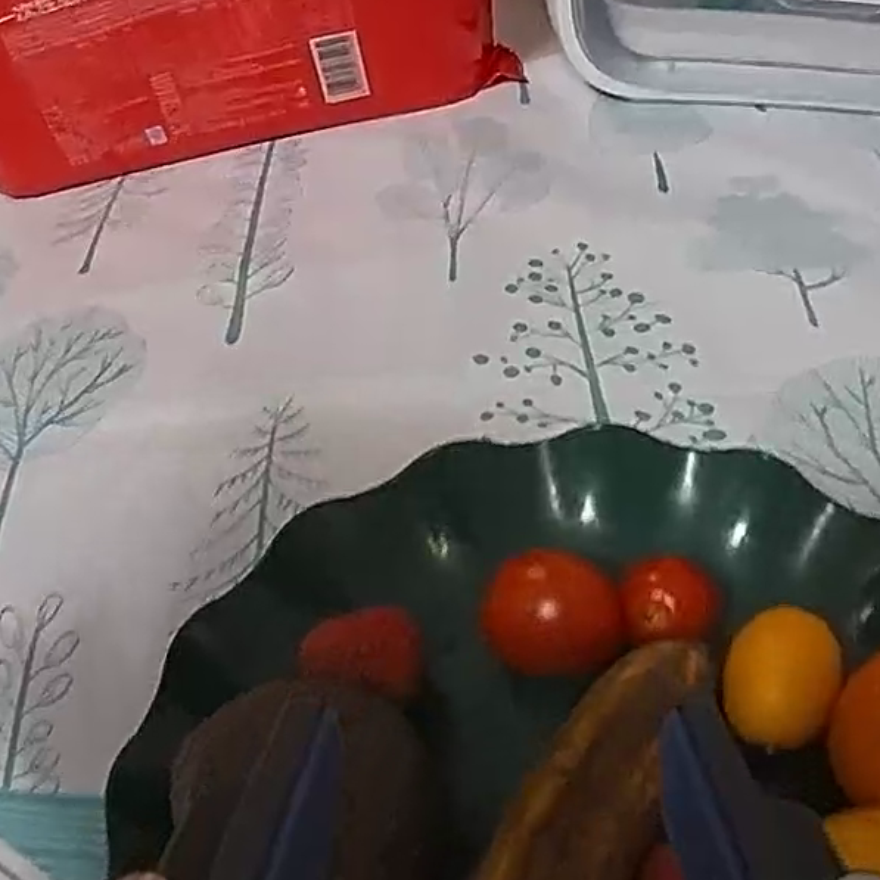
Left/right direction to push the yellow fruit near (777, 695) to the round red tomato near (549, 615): left.
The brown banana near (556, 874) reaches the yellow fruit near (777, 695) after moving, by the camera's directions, 2.2 inches to the right, 1.2 inches up and 1.2 inches forward.
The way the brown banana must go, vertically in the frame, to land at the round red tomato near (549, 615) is up.
